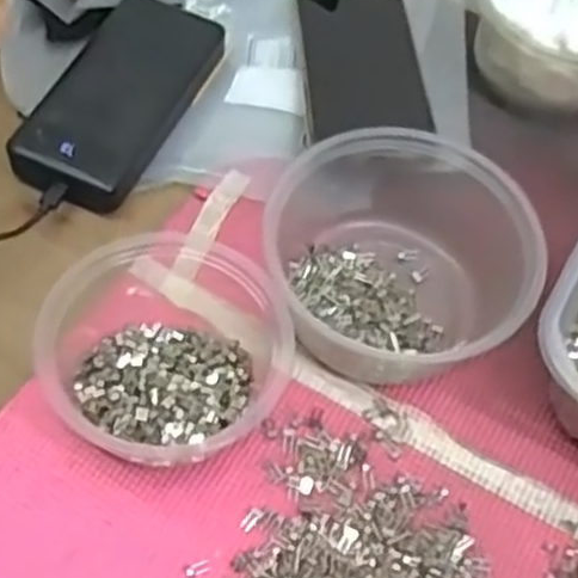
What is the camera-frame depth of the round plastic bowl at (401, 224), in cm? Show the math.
Opposite edges: (264, 256), (547, 256)
Actual span parallel to the image plane ≈ 15.1 cm
Span in the image = 547 - 264 = 283 px
Focal length ≈ 850 px
Distance from the camera = focal length · actual span / span in the image = 850 · 15.1 / 283 = 45.4 cm
